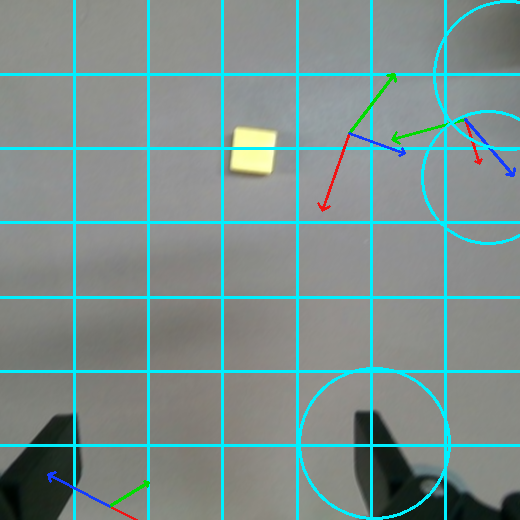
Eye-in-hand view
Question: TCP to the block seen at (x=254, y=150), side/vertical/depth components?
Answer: 2.2 centimetres to the right, 13.3 centimetres up and 41.6 centimetres forward

